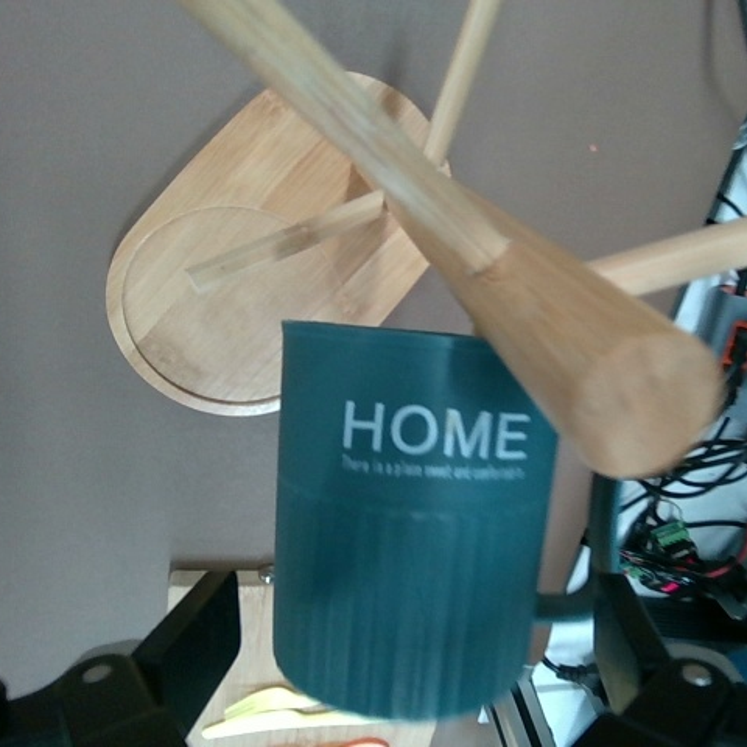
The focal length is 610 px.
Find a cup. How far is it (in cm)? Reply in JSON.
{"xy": [416, 466], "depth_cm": 13.8}
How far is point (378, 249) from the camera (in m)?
0.352
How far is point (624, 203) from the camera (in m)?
0.391
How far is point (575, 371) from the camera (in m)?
0.087
